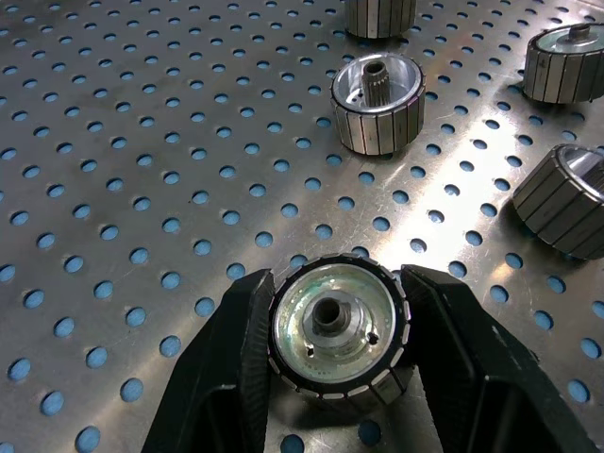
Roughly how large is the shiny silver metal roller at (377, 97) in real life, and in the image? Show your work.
Actual size ≈ 4.5 cm
Edges: (377, 53), (377, 154)
Size in pixels = 154 - 53 = 101 px
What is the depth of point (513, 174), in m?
0.155
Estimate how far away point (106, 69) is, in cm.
19.7
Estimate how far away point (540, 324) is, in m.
0.123
